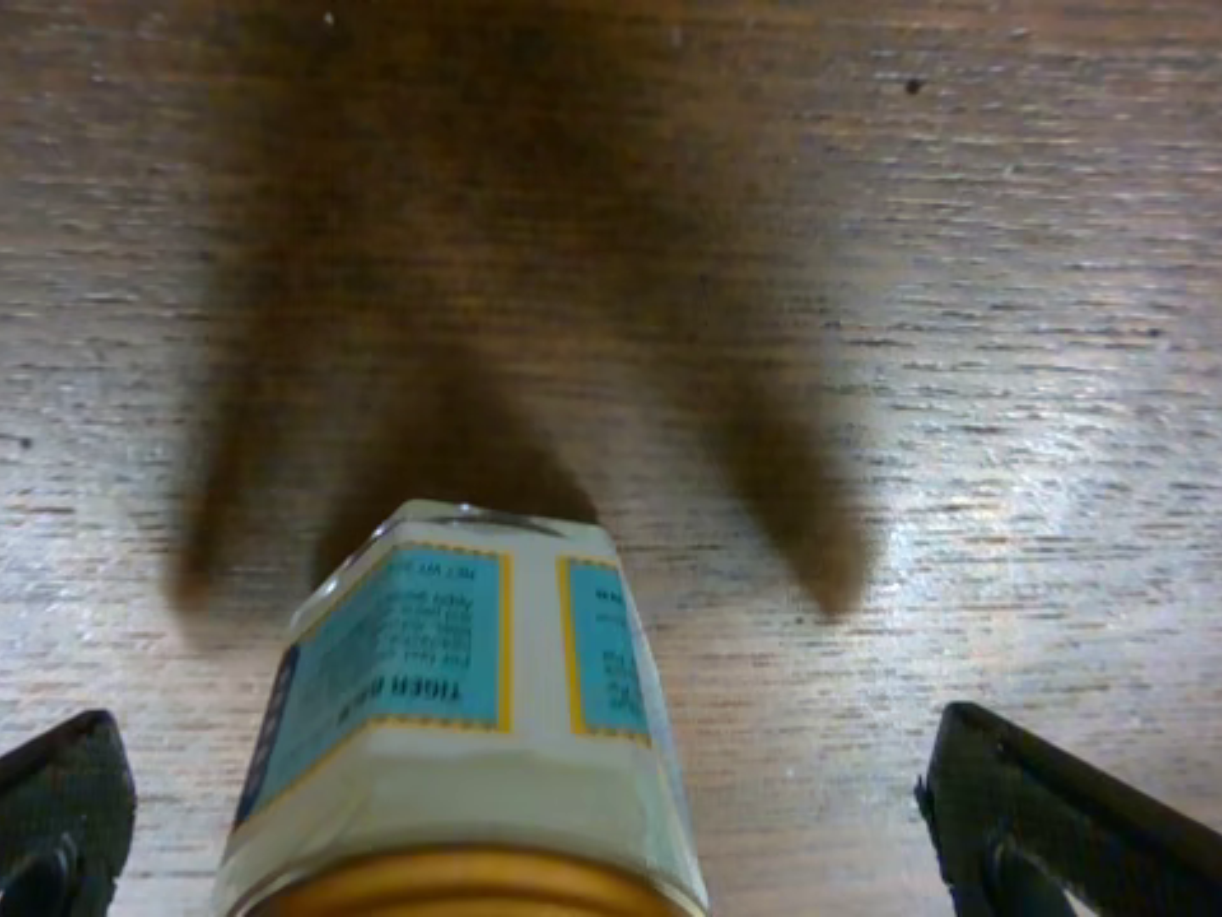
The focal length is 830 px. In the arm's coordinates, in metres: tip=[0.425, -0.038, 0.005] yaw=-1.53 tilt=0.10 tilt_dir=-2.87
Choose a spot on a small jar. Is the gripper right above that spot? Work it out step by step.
Small jar: at (464, 734)
Going straight down, the gripper lands at: (527, 663)
Offset right in the image ≈ -0.006 m
Offset up in the image ≈ 0.026 m (measured in the arm's xy plane; from this camera angle, the point appears below the landing spot)
Image right, in the arm's axes = (cos(yaw), sin(yaw)) = (cos(-1.53), sin(-1.53)) = (0.041, -0.999)
Image up, in the arm's axes = (-sin(yaw), cos(yaw)) = (0.999, 0.041)
Move = offset right × image right + offset up × image up = -0.006 × (0.041, -0.999) + 0.026 × (0.999, 0.041) = (0.026, 0.007) m
Target = tip + move = (0.425, -0.038) + (0.026, 0.007) = (0.451, -0.031) m
Length of the move = √(0.026² + 0.007²) = 0.027 m
Lined up (within 0.02 m)? 0.027 ≥ 0.02, so no
